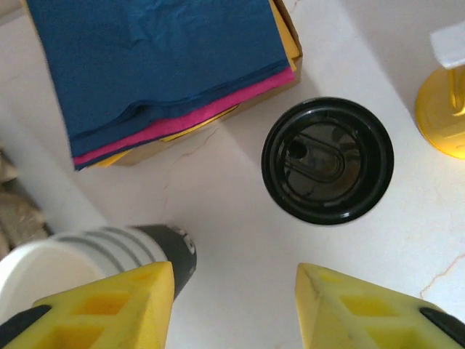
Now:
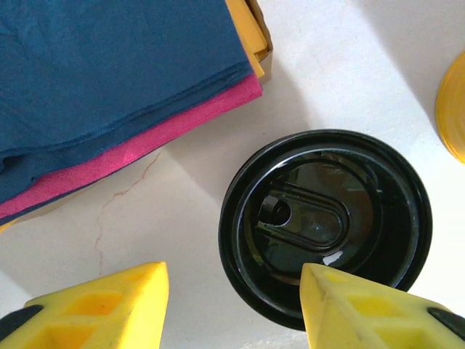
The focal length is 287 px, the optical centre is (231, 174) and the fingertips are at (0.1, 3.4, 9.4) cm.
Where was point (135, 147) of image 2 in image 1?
[212, 109]
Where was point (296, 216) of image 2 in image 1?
[310, 155]
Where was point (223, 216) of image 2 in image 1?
[264, 149]
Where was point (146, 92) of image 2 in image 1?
[224, 74]
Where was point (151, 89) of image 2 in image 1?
[227, 72]
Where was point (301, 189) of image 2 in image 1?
[313, 139]
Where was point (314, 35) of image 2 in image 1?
[332, 55]
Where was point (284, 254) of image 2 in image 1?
[301, 182]
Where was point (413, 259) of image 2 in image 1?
[381, 186]
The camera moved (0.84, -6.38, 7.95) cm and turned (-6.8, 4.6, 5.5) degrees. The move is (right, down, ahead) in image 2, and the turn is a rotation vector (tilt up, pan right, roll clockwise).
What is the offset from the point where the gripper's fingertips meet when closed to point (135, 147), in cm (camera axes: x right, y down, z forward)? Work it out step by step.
Same point in image 1: (212, 109)
Lens distortion: small
With the camera's turn undone = (212, 109) rotated by (6.8, -4.6, -5.5) degrees = (179, 75)
Shift in y = 75 - 147 = -72 px
Pixels from centre = 75 - 174 = -99 px
Depth = (focal length · move down - pixels from centre · move ahead) / shift = (287 · (-6.38) - (-99) · 7.95) / (-72) = (-1831.06 - (-787.05)) / (-72) = -1044.01 / (-72) = 14.5 cm
Right of the camera = (x - centre x) · depth / focal length = (135 - 231) · 14.5 / 287 = -4.9 cm
Down from the camera = (y - centre y) · depth / focal length = (147 - 174) · 14.5 / 287 = -1.4 cm
Offset = (right, down, depth) - fingertips = (-4.9, -1.4, 14.5) - (0.1, 3.4, 9.4) = (-5.0, -4.8, 5.1) cm
Is that point where the fingertips would close? no
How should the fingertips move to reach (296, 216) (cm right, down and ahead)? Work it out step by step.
Same point in image 1: (310, 155)
Lens distortion: small
With the camera's turn undone = (310, 155) rotated by (6.8, -4.6, -5.5) degrees = (283, 115)
Shift in y = 115 - 216 = -101 px
Pixels from centre = 115 - 174 = -59 px
Depth = (focal length · move down - pixels from centre · move ahead) / shift = (287 · (-6.38) - (-59) · 7.95) / (-101) = (-1831.06 - (-469.05)) / (-101) = -1362.01 / (-101) = 13.5 cm
Right of the camera = (x - centre x) · depth / focal length = (296 - 231) · 13.5 / 287 = 3.1 cm
Down from the camera = (y - centre y) · depth / focal length = (216 - 174) · 13.5 / 287 = 2.0 cm
Offset = (right, down, depth) - fingertips = (3.1, 2.0, 13.5) - (0.1, 3.4, 9.4) = (3.0, -1.4, 4.1) cm
Is that point where the fingertips would close? no
